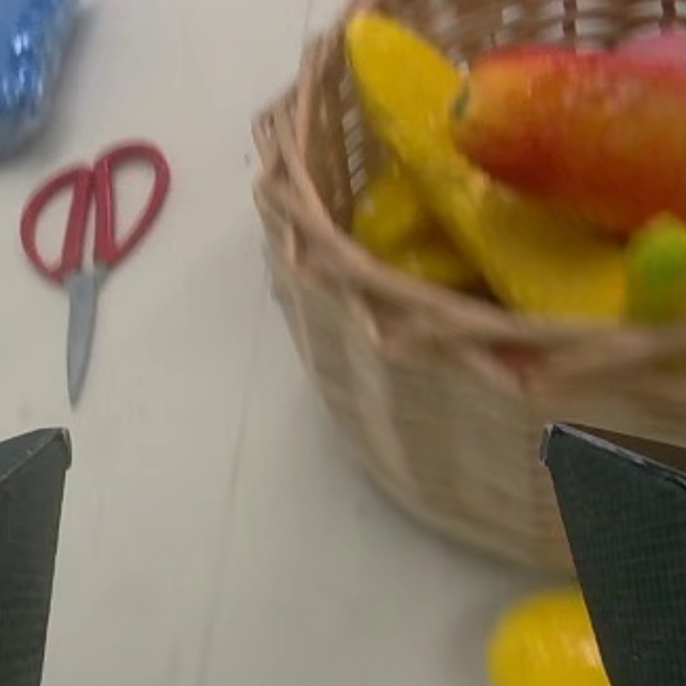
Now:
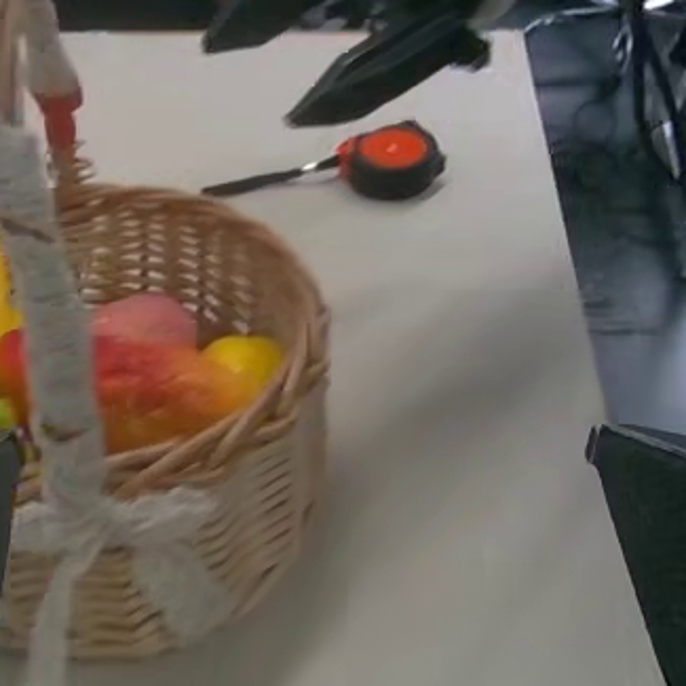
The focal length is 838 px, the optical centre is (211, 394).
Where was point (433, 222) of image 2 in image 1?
out of view
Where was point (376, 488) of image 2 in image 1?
out of view
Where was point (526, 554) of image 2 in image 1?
out of view
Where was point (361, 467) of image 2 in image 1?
out of view
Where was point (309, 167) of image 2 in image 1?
out of view
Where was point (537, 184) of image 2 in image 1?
out of view
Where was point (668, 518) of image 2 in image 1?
on the gripper
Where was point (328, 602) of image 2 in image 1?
out of view
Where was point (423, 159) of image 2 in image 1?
out of view
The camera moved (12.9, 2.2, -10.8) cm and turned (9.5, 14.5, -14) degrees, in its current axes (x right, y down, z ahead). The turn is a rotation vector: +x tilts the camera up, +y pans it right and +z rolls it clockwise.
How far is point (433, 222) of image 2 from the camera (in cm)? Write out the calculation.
Same point in image 1: out of view, so can't triangulate
Estimated depth ≈ 52.5 cm
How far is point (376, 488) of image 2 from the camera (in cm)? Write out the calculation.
Same point in image 1: out of view, so can't triangulate
Estimated depth ≈ 36.5 cm
